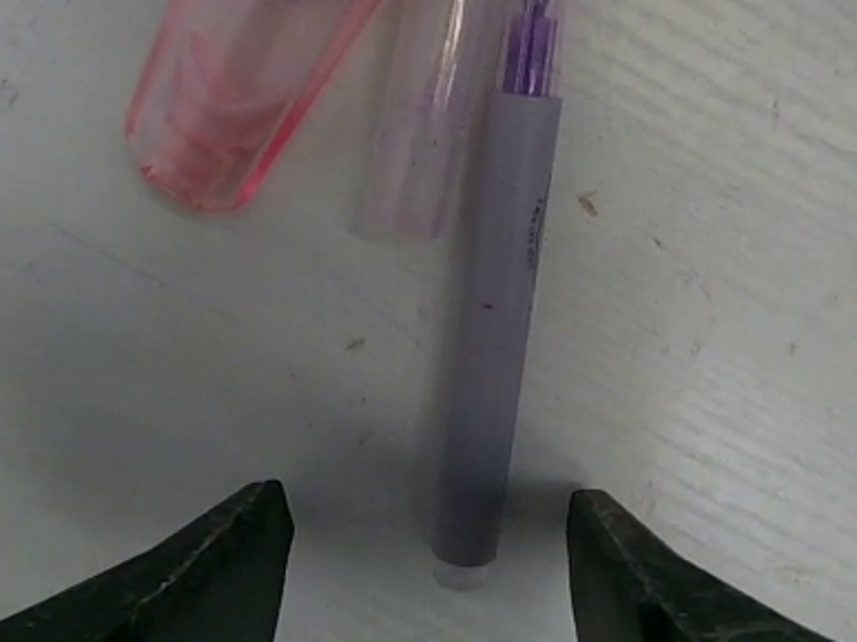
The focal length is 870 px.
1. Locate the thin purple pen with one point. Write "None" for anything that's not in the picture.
497,311
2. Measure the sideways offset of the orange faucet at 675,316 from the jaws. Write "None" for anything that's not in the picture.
None
